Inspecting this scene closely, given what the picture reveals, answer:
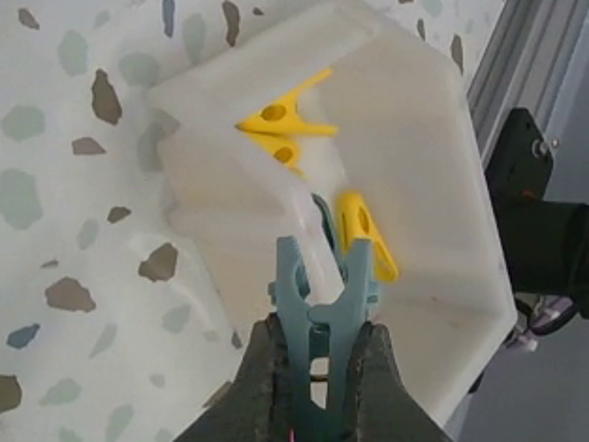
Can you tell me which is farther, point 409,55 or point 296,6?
point 296,6

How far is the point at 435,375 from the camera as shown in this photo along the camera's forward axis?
0.341 m

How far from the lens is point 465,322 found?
37.1 cm

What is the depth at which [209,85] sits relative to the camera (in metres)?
0.275

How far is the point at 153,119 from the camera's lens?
30.1 cm

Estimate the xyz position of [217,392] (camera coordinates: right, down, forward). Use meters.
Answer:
(-0.034, 0.076, 0.333)

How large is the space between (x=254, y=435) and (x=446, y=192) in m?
0.271

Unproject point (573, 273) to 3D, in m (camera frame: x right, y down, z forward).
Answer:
(0.169, 0.032, 0.430)

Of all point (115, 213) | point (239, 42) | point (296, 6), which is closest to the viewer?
point (115, 213)

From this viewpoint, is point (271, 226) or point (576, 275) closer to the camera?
point (271, 226)

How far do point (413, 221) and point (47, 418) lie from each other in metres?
0.191

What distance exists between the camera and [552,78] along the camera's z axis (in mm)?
566

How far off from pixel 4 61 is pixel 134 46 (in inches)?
2.07

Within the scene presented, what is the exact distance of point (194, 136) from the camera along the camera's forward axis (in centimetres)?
26.9

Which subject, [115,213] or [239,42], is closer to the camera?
[115,213]

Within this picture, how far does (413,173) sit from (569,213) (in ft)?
0.490

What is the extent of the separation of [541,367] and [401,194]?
11.44 inches

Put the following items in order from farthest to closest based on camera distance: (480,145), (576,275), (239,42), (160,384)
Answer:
(480,145)
(576,275)
(239,42)
(160,384)

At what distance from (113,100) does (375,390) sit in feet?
0.694

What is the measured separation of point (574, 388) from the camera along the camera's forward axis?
25.11 inches

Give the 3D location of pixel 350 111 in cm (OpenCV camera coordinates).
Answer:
(2.8, -5.4, 35.9)

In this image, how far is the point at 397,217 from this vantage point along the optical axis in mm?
377

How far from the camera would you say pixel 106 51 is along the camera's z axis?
0.284m
